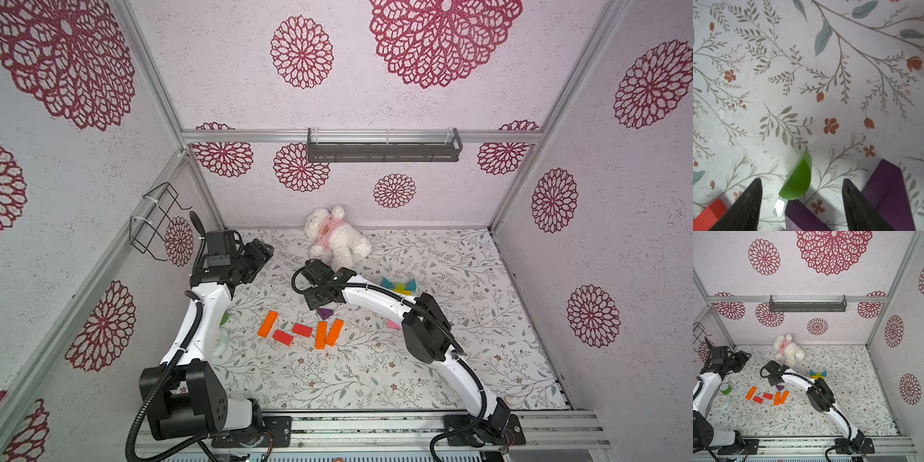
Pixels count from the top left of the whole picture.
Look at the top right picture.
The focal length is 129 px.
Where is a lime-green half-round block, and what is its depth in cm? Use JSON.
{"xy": [797, 180], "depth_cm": 10.9}
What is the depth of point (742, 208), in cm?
6.7
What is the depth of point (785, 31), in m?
0.151
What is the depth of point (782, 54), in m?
0.150
